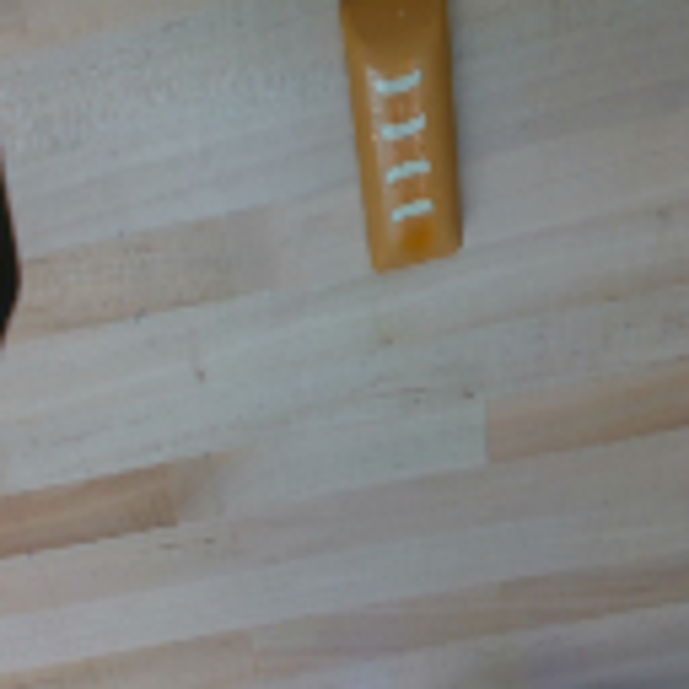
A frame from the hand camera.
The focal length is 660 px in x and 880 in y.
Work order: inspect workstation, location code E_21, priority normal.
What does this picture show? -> It shows an orange-brown object with a row of pale marks lying on a light striped wood surface, with a dark shape at the left edge.
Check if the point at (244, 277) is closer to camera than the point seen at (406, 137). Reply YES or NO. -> NO
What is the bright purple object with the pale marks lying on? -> The object with the pale marks is orange-brown, not purple, and it lies on a light wood surface.
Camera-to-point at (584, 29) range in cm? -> around 31.5 centimetres
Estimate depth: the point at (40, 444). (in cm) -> around 40.2 centimetres
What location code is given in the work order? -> The location code is E_21.
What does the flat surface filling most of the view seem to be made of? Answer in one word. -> Wood
